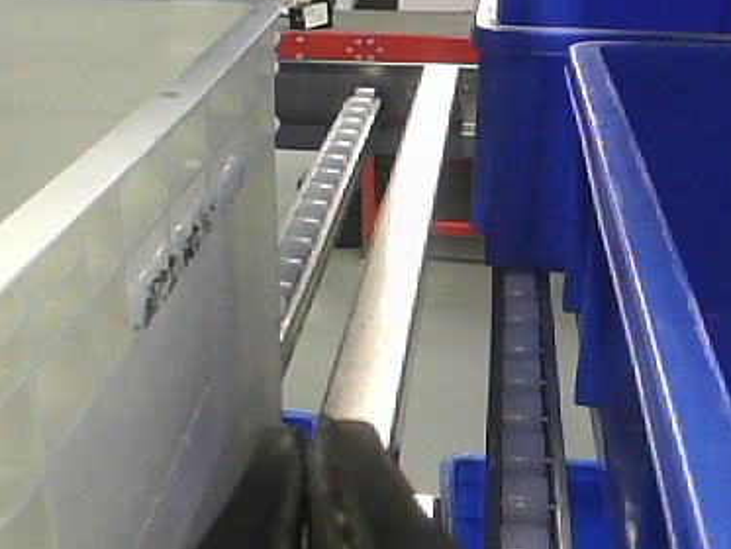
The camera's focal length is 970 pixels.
* **the point at (x=690, y=381) observed depth (centimeters):** 23.9
* **camera depth of the point at (x=357, y=540) (centimeters):** 9.6
* **real distance the point at (x=4, y=289) to the point at (x=298, y=197) (centimeters):** 65.8
* **the point at (x=114, y=389) / the point at (x=690, y=381) distance (centimeters):** 14.4
* **the point at (x=4, y=289) z-depth (centimeters):** 17.5
* **the point at (x=539, y=18) depth estimate (centimeters):** 98.9
